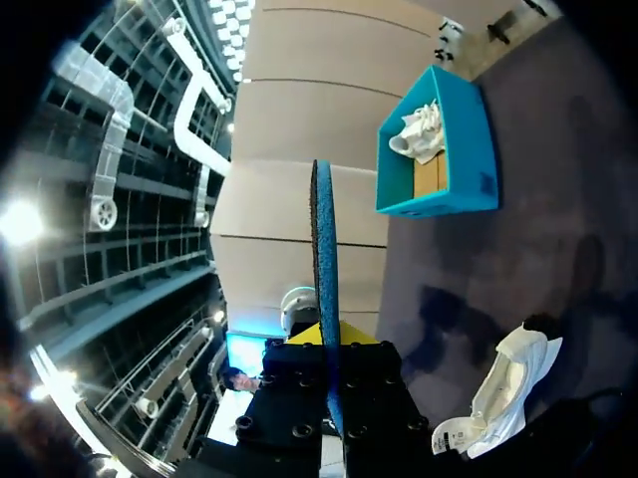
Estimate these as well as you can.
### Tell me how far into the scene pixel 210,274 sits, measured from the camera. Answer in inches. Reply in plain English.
From where the picture was taken, pixel 210,274 is about 228 in away.

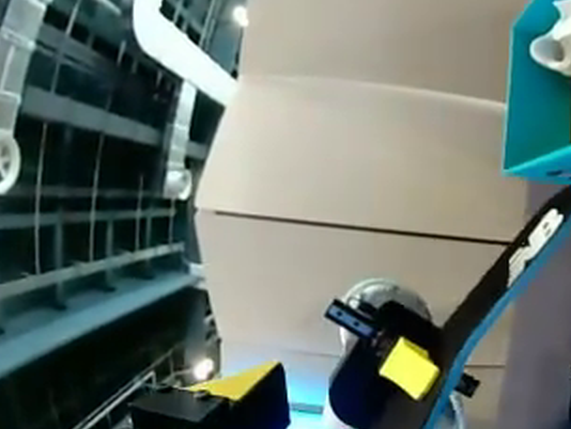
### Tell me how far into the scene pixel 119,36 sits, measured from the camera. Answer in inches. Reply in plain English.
From where the picture was taken, pixel 119,36 is about 173 in away.

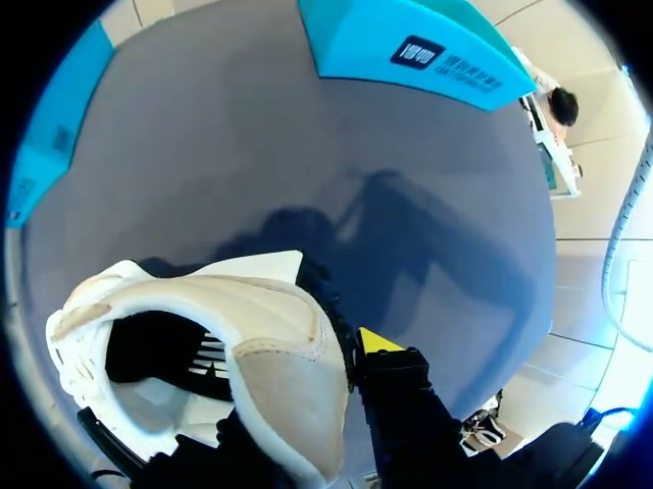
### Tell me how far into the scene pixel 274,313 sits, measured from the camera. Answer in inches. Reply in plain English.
From where the picture was taken, pixel 274,313 is about 3 in away.

